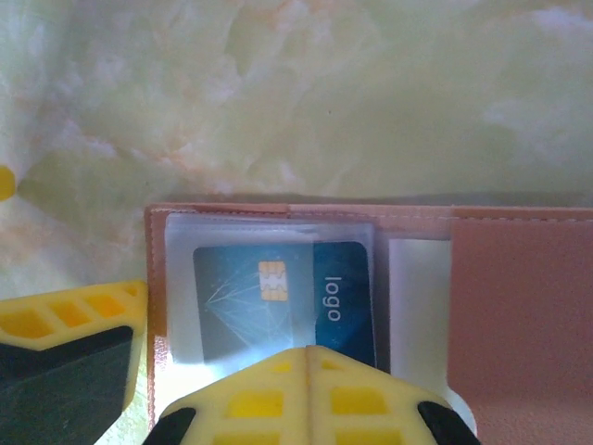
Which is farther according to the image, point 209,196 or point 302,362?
point 209,196

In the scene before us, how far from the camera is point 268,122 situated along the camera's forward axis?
0.361 feet

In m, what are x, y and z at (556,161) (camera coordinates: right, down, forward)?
(0.057, -0.014, 0.079)

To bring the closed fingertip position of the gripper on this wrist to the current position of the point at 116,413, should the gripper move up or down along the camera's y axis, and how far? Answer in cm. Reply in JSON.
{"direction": "down", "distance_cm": 2.2}

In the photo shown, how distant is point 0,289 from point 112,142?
0.374 feet

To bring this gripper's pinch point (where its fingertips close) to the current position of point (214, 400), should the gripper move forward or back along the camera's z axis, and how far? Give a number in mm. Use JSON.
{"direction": "back", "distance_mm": 26}

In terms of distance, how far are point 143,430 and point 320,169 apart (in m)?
0.128

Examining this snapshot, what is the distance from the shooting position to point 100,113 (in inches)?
5.62

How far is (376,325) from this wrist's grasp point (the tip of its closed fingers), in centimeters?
2.1

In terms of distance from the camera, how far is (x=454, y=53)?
0.284ft

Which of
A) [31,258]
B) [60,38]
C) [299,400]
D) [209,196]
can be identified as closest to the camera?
[299,400]

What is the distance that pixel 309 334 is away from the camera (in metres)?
0.101

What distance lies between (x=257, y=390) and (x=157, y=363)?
0.253ft

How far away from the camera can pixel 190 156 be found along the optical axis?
124 mm

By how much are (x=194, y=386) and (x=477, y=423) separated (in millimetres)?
88

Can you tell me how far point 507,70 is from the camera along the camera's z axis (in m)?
0.082

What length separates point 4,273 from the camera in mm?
183

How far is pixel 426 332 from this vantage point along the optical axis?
9.1 centimetres

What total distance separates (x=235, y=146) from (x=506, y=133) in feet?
0.249

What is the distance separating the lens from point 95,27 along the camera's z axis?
0.141 metres

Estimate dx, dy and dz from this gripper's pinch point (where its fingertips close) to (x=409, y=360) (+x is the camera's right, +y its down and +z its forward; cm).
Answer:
(2.7, -0.1, 0.0)

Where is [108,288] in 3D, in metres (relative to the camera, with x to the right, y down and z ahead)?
(-0.061, 0.021, 0.116)

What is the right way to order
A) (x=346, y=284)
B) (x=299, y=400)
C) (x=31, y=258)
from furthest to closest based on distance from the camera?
(x=31, y=258), (x=346, y=284), (x=299, y=400)

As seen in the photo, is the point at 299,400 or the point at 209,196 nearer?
the point at 299,400

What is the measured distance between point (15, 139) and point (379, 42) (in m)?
0.174

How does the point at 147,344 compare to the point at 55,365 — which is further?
the point at 147,344

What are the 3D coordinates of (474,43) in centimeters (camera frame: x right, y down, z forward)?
(4.2, -4.3, 8.5)
